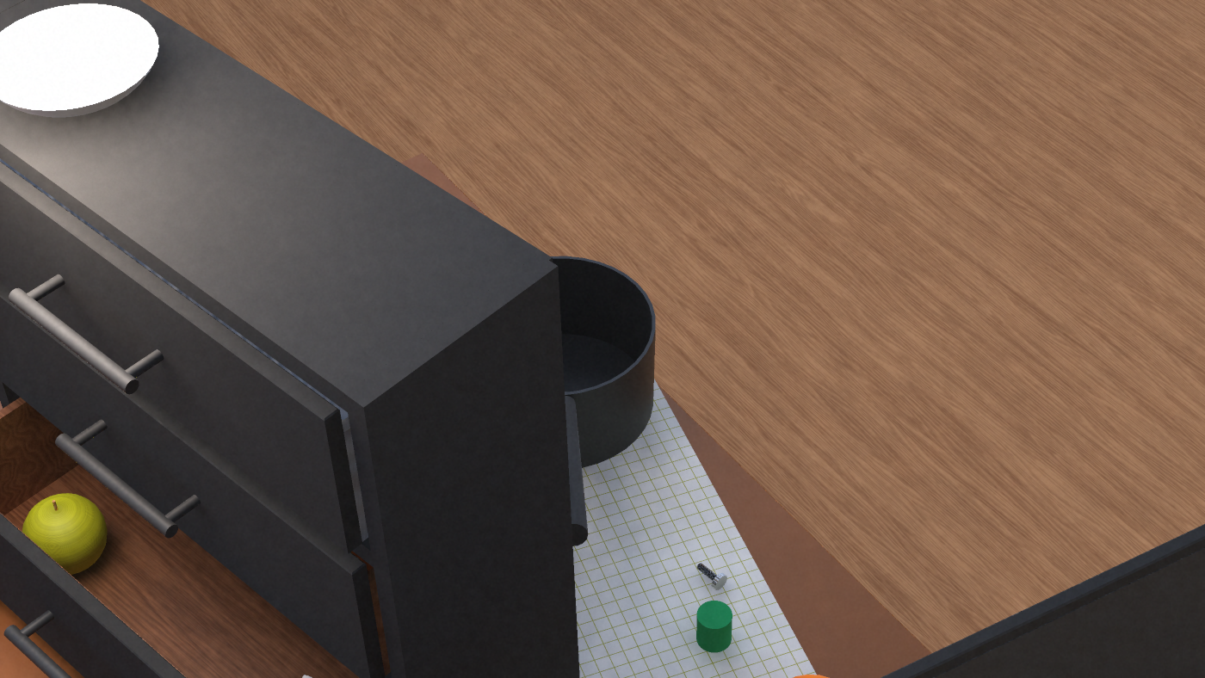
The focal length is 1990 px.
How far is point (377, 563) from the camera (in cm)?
124.8
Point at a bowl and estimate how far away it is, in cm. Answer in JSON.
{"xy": [74, 59], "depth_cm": 137.3}
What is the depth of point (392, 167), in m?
1.289
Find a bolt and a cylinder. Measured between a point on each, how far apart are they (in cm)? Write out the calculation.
Bolt: at (715, 578), depth ≈ 159.1 cm
Cylinder: at (713, 626), depth ≈ 153.5 cm
Offset in the image plane ≈ 3.1 cm
Depth offset = 159.1 - 153.5 = 5.6 cm
Distance = √(offset in the image plane² + depth offset²) = √(3.1² + 5.6²) = 6.4 cm
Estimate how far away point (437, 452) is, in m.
1.217
